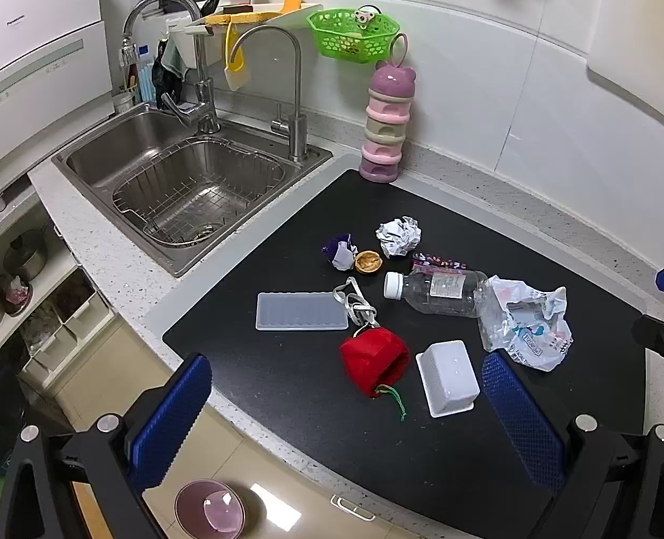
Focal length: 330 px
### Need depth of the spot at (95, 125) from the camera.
roughly 778 millimetres

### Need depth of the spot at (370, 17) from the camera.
roughly 440 millimetres

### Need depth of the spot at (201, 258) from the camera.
roughly 446 millimetres

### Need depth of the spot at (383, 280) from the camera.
roughly 433 millimetres

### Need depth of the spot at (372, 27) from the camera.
roughly 460 millimetres

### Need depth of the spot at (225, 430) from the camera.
roughly 1016 millimetres

